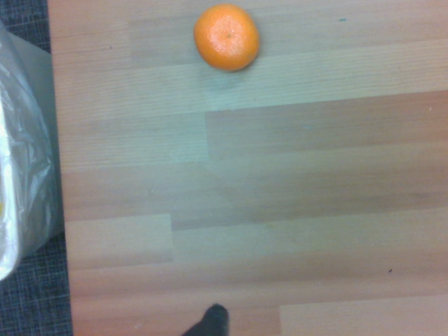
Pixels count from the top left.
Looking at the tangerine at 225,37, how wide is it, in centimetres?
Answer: 5.2 cm
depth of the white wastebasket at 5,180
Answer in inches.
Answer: 16.2 in
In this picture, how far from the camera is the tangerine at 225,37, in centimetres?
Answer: 40.8 cm
